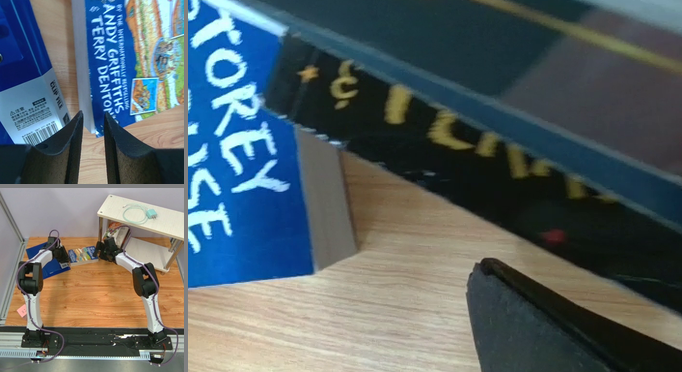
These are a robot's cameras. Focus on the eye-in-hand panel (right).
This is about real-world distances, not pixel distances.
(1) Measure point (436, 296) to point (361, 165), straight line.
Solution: Taking depth into account, point (436, 296) and point (361, 165) are 1.7in apart.
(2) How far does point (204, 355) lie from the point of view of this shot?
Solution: Point (204, 355) lies at roughly 8.2in from the camera.
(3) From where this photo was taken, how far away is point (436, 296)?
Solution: Point (436, 296) sits 7.3in from the camera.
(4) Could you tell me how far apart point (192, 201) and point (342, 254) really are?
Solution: The actual distance between point (192, 201) and point (342, 254) is close to 1.8in.
